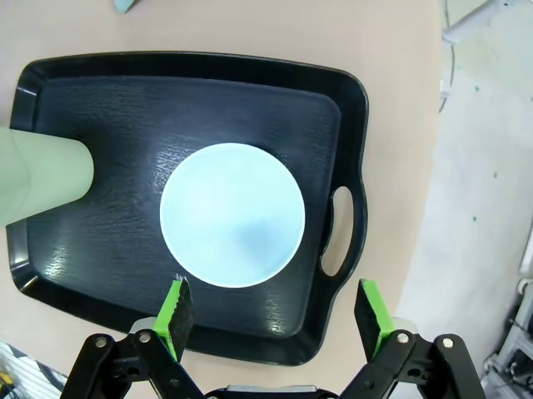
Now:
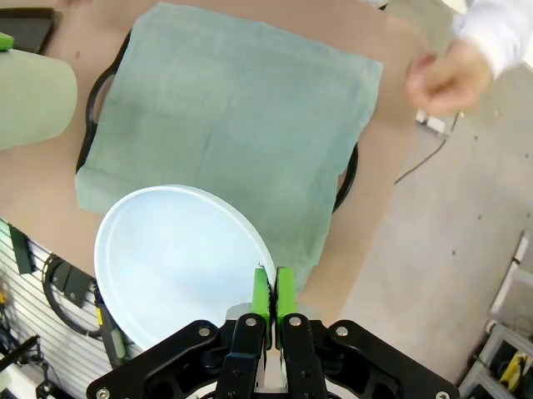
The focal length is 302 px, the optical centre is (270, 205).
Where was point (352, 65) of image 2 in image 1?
[331, 48]
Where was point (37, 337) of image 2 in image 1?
out of view
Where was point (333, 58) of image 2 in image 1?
[299, 44]
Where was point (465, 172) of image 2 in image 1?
[473, 129]
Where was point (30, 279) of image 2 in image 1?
[29, 362]
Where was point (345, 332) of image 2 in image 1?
on the gripper
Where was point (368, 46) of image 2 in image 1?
[348, 13]
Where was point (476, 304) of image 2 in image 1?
[505, 266]
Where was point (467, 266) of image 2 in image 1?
[490, 229]
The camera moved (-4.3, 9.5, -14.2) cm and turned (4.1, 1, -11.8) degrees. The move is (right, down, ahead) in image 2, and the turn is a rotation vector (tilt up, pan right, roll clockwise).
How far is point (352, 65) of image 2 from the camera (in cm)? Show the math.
Match in image 1: (331, 48)
Lens distortion: too large to triangulate
Estimated depth ~ 41.5 cm
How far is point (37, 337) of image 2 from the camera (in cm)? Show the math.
Match in image 1: out of view, so can't triangulate
Estimated depth ~ 54.1 cm
